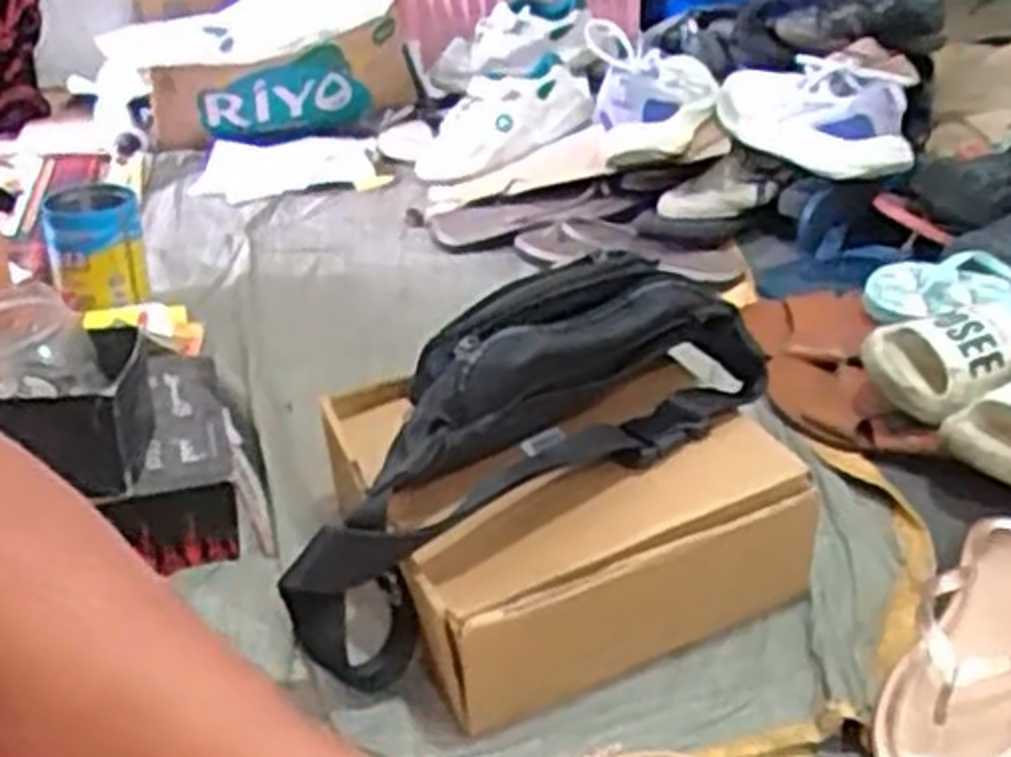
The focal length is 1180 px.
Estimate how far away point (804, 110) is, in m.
1.205
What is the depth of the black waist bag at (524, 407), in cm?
79.5
